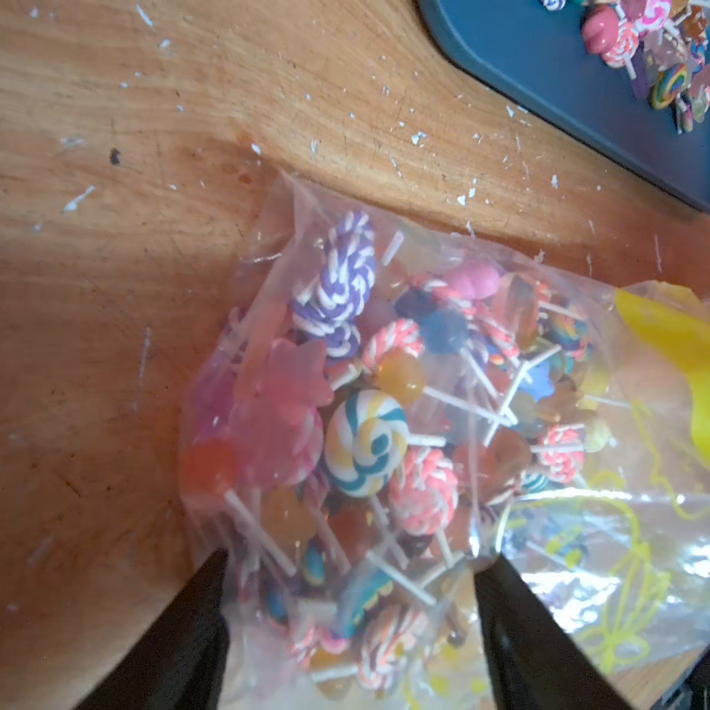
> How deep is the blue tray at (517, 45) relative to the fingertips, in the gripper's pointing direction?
About 17.7 cm along the axis.
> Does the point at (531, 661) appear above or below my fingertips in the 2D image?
In the 2D image, the point at (531, 661) is below the fingertips.
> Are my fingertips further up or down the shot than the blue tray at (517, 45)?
In the shot, the fingertips appear further down.
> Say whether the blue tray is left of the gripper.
Nope
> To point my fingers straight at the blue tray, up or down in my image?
Nudge it up.
